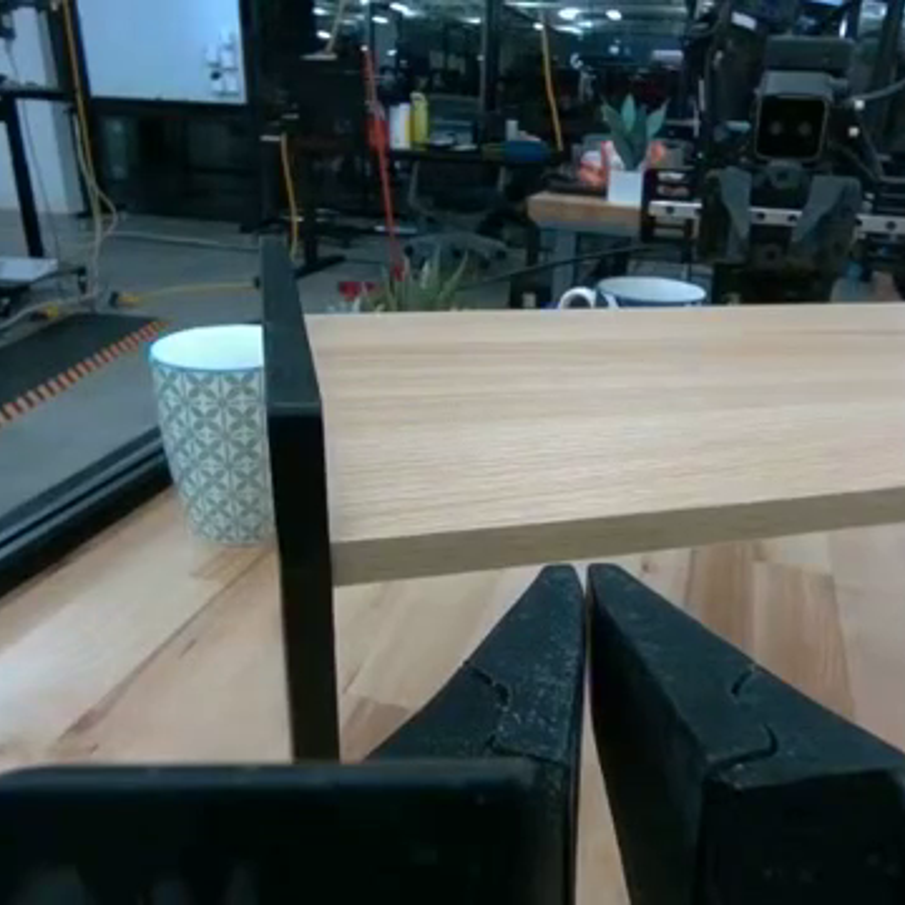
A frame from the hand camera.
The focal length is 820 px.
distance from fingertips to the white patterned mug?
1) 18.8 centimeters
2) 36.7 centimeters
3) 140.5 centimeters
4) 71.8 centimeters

2

